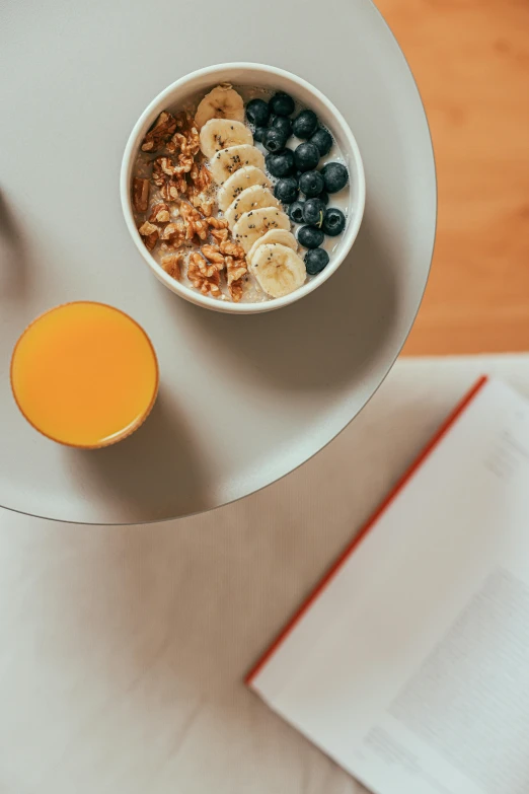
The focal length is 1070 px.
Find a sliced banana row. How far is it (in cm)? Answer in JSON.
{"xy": [248, 194], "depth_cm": 61.6}
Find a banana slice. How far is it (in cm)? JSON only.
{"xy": [249, 203], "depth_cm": 62.0}
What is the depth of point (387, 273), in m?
0.658
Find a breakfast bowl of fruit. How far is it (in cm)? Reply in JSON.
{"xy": [242, 189], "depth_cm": 62.1}
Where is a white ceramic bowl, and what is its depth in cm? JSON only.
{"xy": [258, 81], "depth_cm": 61.6}
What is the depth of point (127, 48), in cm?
64.5
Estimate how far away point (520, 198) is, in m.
0.853
